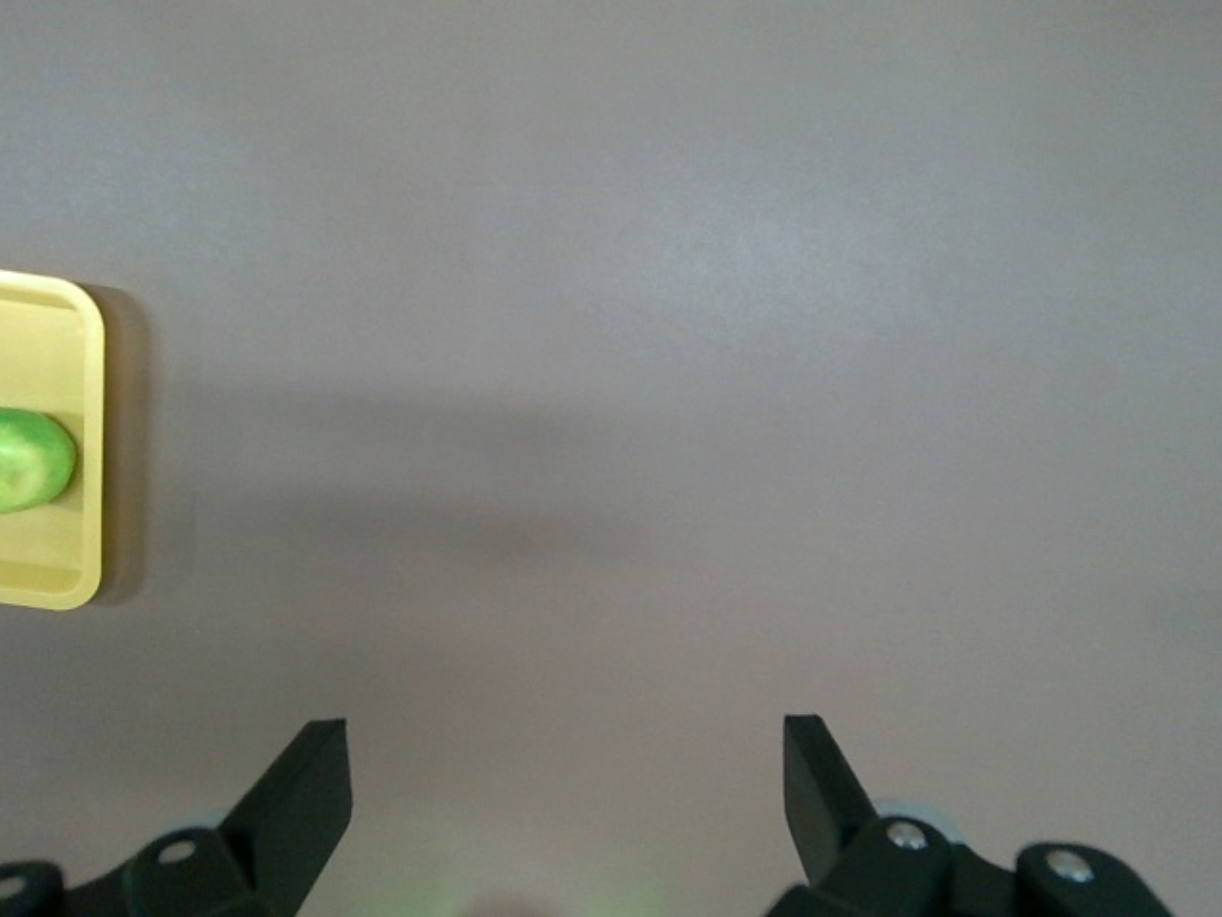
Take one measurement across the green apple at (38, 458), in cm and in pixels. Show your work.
Actual size ≈ 7.0 cm
Opposite edges: (38, 413), (38, 505)
Size in pixels = 505 − 413 = 92 px
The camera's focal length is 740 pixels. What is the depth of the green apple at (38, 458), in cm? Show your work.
Distance = focal length × actual size ÷ size in pixels = 740 × 7.0 ÷ 92 = 56.3 cm
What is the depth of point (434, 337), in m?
0.57
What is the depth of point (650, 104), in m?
0.54
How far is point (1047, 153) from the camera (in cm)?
54.6
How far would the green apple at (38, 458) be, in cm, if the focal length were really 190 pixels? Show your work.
Distance = focal length × actual size ÷ size in pixels = 190 × 7.0 ÷ 92 = 14.5 cm
